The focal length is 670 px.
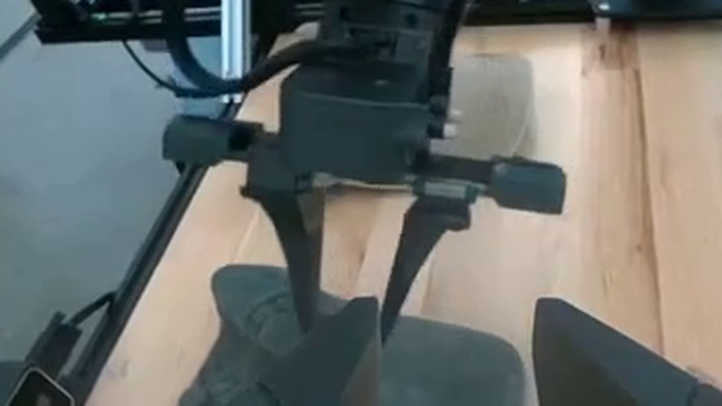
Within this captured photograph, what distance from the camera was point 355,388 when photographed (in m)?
0.076

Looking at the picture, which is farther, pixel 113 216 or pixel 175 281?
pixel 113 216

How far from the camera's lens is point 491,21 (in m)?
0.605

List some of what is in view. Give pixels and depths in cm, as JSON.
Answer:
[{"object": "hat", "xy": [427, 404], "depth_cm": 32.1}]

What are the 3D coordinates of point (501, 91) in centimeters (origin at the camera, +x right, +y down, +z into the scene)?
(10.2, -8.0, 47.5)

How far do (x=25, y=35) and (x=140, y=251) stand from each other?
2549 mm

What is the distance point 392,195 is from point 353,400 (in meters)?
0.406

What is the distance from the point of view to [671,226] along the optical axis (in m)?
0.413

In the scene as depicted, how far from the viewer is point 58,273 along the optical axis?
1.697m

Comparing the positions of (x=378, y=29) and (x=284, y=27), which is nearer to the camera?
(x=378, y=29)

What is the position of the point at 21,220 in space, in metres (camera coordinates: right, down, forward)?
(-0.927, 0.049, 1.876)

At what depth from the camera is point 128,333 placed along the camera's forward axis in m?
0.441

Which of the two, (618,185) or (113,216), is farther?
(113,216)

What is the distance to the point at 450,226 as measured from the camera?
0.291 meters

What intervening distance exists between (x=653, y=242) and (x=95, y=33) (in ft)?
1.985

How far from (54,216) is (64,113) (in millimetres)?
500

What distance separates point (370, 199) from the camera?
0.481m

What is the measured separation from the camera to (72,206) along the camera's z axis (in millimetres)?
1876
